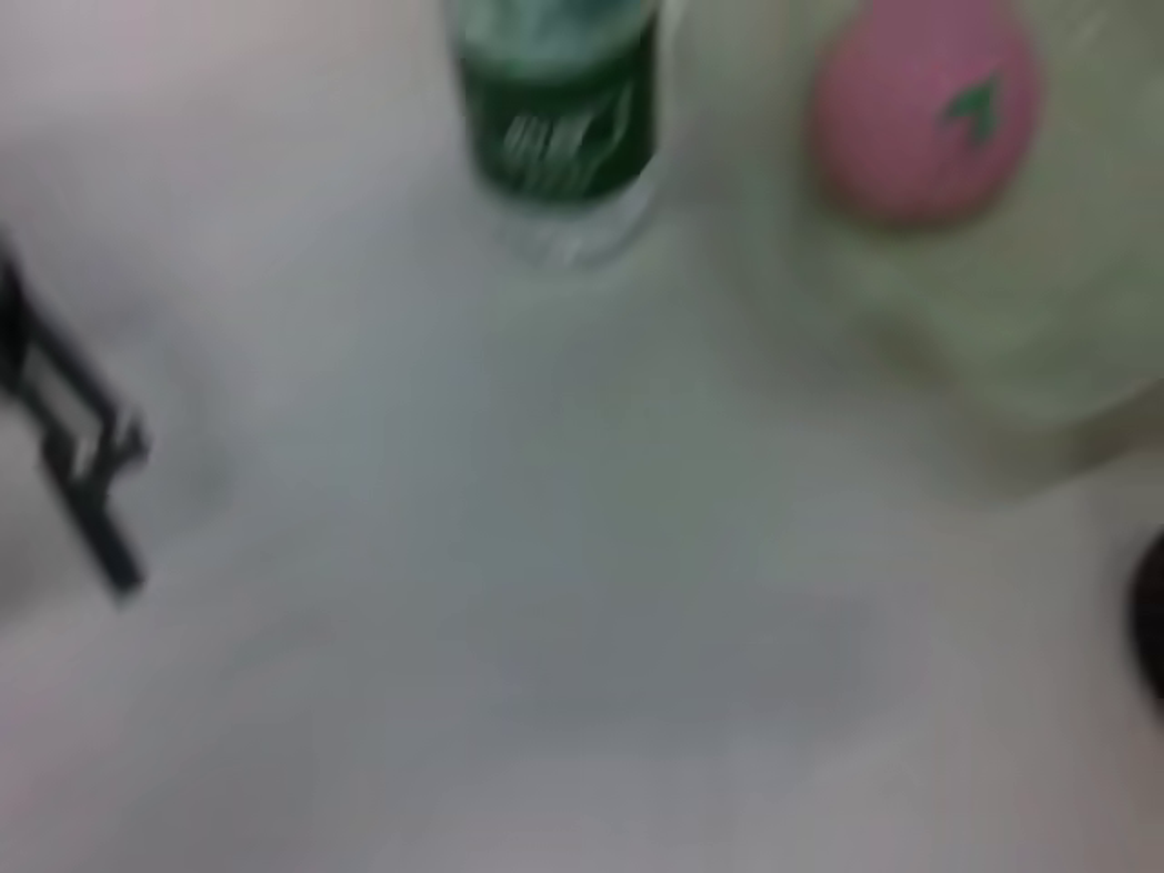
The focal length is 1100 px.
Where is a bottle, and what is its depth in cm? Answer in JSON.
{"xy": [559, 73], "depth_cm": 28.8}
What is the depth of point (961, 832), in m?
0.276
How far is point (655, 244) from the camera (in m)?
0.351
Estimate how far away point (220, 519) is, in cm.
32.0
